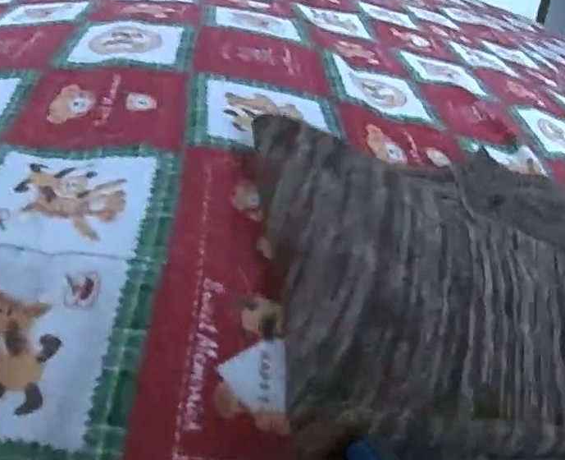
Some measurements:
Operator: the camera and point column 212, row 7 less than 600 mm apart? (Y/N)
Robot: Y
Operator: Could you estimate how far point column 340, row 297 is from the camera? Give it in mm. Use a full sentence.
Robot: The depth of point column 340, row 297 is 174 mm.
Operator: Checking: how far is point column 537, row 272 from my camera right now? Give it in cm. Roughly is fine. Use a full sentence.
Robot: Seen from the camera, point column 537, row 272 lies at a depth of 23 cm.
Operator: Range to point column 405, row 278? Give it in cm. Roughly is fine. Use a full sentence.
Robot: The z-distance from the camera to point column 405, row 278 is 19 cm.
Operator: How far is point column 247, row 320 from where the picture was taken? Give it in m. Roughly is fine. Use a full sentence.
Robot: Point column 247, row 320 has a depth from the camera of 0.16 m.
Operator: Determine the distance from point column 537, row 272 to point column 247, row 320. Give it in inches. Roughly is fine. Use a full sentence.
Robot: distance from point column 537, row 272 to point column 247, row 320 is roughly 6 in
